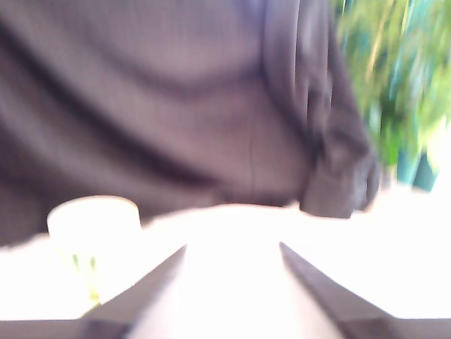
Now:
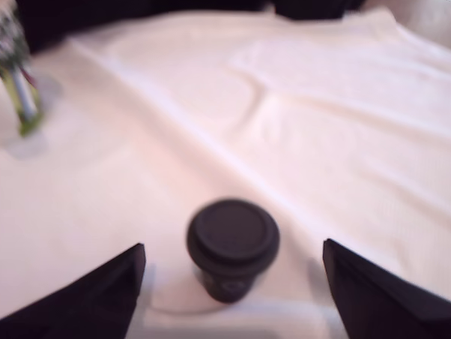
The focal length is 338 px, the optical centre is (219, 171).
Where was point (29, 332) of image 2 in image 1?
on the gripper
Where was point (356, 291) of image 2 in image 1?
on the gripper
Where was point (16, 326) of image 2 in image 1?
on the gripper
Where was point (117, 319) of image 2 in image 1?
on the gripper
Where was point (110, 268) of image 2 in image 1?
on the gripper
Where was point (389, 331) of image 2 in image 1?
on the gripper
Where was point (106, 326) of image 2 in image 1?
on the gripper
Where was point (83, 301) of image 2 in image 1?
on the gripper
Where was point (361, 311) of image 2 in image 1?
on the gripper
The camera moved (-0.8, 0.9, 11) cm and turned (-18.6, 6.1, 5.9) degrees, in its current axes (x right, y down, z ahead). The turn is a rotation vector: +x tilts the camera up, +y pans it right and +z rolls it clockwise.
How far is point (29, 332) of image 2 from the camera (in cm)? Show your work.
In image 1: it moves with the camera, so can't triangulate
Depth by eye ≈ 6.9 cm
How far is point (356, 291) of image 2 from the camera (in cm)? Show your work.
In image 1: it moves with the camera, so can't triangulate
Depth by eye ≈ 10.3 cm
